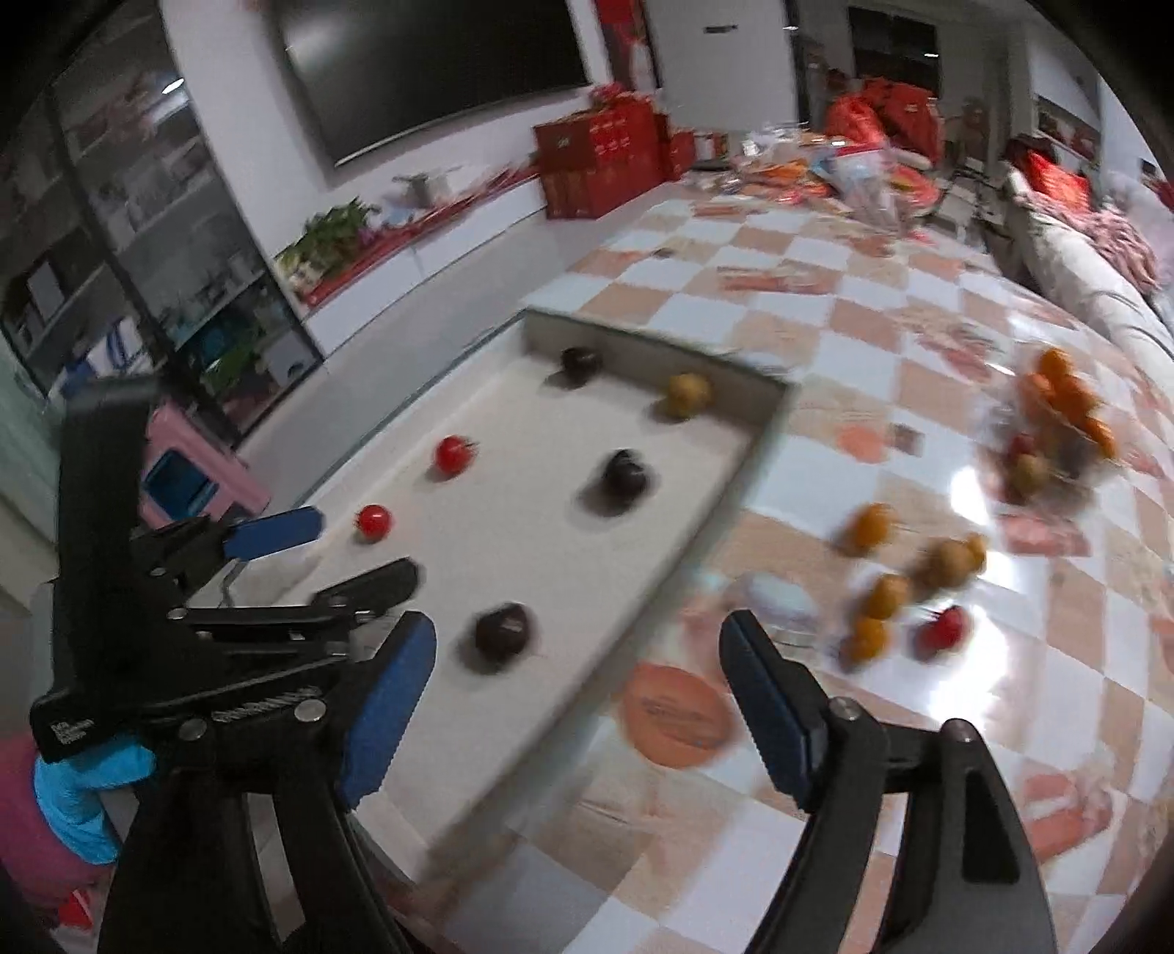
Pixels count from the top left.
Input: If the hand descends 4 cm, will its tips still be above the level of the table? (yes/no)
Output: yes
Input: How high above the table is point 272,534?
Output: approx. 6.2 cm
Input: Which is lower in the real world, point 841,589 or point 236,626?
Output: point 841,589
